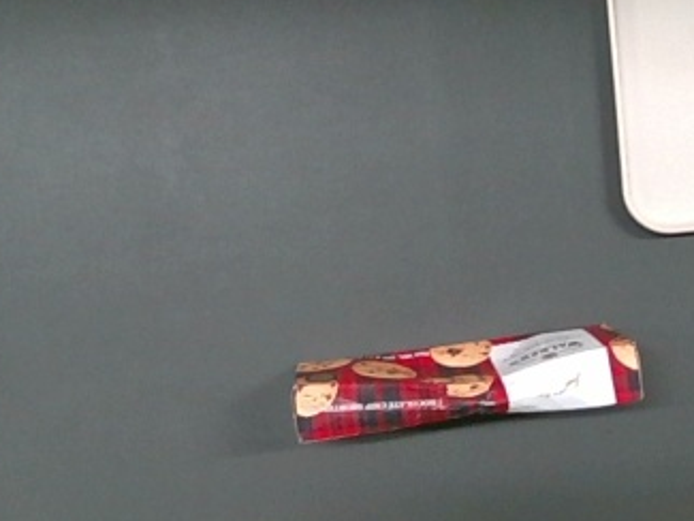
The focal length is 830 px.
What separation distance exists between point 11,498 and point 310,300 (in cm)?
28.7

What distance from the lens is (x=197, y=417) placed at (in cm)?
64.5

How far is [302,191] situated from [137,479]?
0.859ft

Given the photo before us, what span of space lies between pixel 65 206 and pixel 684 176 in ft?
1.575

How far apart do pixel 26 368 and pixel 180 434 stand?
134 millimetres

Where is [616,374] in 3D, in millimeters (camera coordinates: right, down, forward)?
(177, 76, 552)

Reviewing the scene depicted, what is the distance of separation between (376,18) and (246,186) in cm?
16.5

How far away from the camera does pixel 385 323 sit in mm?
645

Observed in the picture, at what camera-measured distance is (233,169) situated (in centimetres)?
64.7

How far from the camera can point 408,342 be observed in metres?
0.645

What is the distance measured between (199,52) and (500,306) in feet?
1.006

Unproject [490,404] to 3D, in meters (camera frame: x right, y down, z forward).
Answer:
(0.094, 0.096, 0.551)

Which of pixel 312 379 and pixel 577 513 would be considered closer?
pixel 312 379

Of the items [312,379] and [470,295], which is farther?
[470,295]

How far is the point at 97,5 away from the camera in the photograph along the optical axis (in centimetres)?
64.8

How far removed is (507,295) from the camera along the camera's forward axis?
64.5 centimetres

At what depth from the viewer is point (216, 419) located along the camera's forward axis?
0.644 meters

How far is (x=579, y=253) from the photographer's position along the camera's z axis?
25.38 inches

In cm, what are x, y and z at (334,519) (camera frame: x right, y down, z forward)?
(-1.0, 20.4, 64.3)

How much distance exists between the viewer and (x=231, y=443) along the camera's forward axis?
644 millimetres

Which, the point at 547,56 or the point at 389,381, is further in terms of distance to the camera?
the point at 547,56
